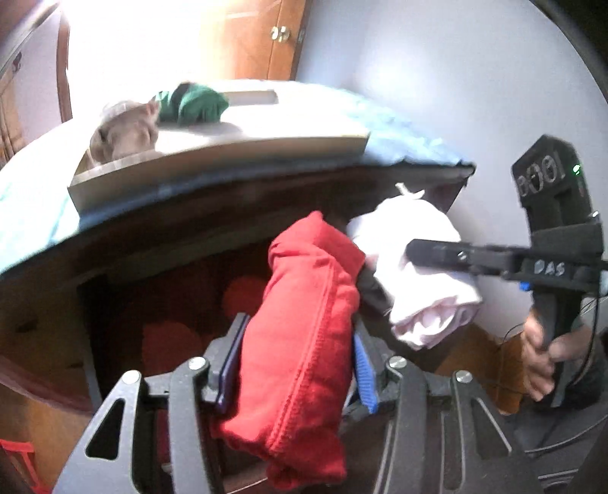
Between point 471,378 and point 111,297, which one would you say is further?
point 111,297

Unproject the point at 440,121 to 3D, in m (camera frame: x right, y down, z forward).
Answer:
(0.498, -0.487, 0.602)

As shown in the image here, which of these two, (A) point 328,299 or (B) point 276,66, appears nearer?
(A) point 328,299

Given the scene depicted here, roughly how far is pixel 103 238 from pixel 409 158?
36.5 centimetres

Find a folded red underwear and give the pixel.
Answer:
(304, 342)

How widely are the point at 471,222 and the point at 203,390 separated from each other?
100.2 cm

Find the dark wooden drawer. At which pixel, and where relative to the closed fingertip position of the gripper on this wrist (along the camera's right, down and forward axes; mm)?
(160, 274), offset (-177, -16, 126)

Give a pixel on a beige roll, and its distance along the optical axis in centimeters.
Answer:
(125, 133), 15.6 centimeters

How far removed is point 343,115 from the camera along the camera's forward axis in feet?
1.259

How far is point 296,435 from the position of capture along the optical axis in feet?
0.199

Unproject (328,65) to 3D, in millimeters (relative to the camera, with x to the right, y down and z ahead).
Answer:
(116, -784, 689)

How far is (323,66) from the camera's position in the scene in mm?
701

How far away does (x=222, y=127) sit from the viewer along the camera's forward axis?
0.808 ft

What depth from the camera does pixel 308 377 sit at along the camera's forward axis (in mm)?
75

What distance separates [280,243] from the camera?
0.420ft

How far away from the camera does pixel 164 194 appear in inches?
5.71

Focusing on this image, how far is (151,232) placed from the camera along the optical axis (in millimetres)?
160

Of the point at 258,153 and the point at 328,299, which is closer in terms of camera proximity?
the point at 328,299

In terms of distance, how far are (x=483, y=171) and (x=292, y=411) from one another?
3.087 feet

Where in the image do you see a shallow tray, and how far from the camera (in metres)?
[228, 152], 0.169 metres

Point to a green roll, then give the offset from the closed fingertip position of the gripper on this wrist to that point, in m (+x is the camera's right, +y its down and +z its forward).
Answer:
[194, 103], offset (-0.135, -0.236, 0.096)

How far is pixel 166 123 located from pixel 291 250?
286 millimetres
